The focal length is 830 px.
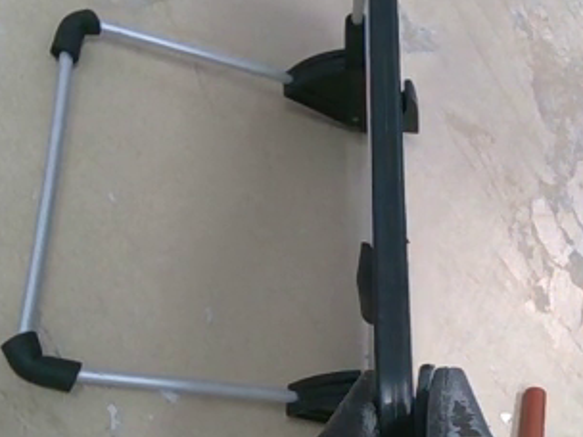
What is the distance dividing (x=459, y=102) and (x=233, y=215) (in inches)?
7.10

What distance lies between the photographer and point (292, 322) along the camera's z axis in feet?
1.154

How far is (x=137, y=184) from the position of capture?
0.349m

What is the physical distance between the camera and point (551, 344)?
42.1cm

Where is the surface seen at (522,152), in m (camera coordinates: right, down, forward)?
(0.140, -0.041, 0.486)

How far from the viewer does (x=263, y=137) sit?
0.392m

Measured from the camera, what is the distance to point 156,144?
0.362m

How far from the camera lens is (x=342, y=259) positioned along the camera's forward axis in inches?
14.98

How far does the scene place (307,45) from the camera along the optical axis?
0.436m

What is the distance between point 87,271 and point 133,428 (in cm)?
6.1

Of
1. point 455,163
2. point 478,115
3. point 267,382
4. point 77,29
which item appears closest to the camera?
point 267,382

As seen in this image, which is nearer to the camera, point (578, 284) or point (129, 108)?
point (129, 108)

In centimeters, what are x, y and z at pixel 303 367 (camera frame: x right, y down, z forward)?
(0.6, 6.1, 34.4)

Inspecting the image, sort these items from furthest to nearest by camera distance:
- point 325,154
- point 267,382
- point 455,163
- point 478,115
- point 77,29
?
point 478,115
point 455,163
point 325,154
point 77,29
point 267,382

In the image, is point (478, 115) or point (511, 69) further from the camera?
point (511, 69)

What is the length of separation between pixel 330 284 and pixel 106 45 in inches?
5.49

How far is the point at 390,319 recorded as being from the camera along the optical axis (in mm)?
131

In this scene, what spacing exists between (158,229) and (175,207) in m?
0.014

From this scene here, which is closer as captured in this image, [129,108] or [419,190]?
[129,108]

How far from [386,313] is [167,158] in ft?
0.796

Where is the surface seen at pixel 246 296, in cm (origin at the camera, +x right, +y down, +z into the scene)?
(-1.7, 3.2, 34.8)

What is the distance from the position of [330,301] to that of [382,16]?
8.57 inches

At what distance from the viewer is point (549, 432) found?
0.392 metres
